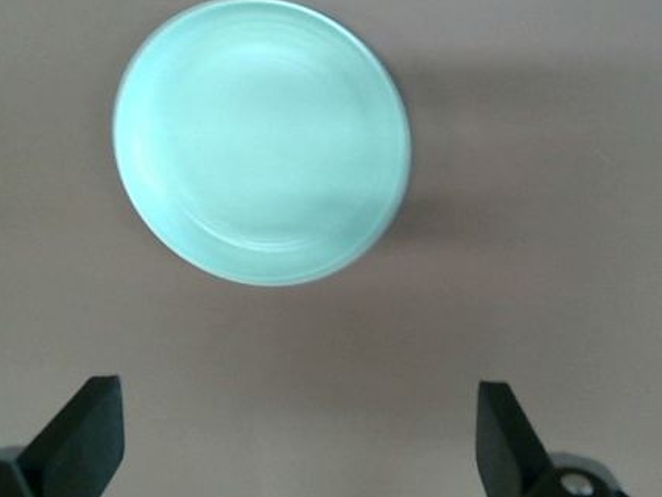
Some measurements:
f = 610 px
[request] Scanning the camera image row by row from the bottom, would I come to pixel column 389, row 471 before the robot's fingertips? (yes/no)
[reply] yes
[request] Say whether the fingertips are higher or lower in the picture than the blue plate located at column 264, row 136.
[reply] lower
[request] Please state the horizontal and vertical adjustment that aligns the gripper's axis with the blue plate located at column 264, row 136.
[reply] 4.3 cm left, 5.6 cm up
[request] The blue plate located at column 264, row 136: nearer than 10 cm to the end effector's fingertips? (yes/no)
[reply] no
